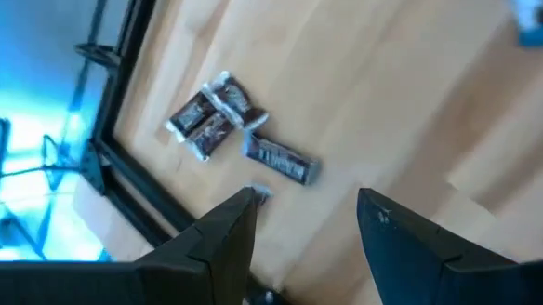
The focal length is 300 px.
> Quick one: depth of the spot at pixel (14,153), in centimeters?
About 251.5 cm
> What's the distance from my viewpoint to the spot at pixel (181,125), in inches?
About 14.2 in
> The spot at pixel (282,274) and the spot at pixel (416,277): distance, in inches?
About 11.8 in
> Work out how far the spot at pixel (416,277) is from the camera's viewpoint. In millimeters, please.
About 68 mm
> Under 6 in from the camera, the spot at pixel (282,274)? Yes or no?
No
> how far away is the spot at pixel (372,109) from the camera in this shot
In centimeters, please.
About 26.4 cm
